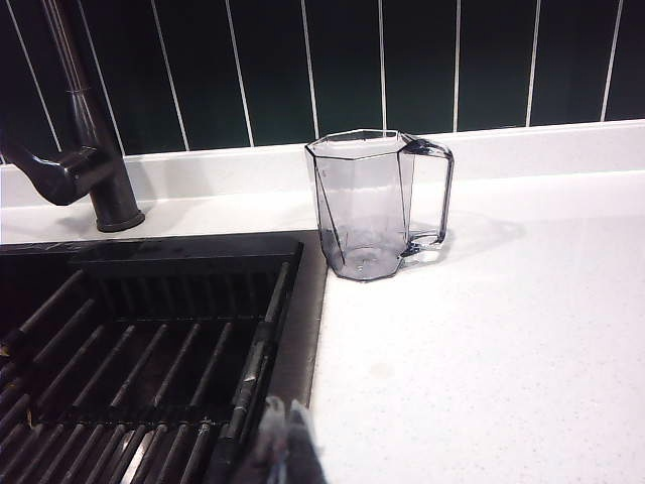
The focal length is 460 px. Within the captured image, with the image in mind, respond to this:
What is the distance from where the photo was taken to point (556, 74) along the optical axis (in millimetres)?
474

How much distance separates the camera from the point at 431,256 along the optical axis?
381 mm

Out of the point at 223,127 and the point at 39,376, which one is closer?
the point at 39,376

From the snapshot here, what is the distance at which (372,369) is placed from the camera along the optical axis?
0.268 m

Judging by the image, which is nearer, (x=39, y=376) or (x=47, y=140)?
(x=39, y=376)

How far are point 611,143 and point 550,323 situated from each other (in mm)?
300

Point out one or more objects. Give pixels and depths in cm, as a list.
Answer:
- mug (373, 202): 32.2 cm

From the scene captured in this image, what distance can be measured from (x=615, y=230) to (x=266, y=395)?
0.324m

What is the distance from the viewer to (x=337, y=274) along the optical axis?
1.189 feet

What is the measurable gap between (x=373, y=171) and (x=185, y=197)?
31.6 centimetres

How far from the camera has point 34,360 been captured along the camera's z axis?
1.162 ft

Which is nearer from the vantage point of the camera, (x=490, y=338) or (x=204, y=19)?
(x=490, y=338)

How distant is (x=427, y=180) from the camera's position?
0.523 m

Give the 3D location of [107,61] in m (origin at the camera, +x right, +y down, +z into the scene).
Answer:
(-0.239, -0.194, 0.499)

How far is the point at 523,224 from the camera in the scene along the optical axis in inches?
16.41

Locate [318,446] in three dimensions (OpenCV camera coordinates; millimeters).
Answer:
(-5, 100, 225)

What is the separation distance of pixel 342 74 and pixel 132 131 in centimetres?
25.1

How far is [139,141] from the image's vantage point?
21.17 inches
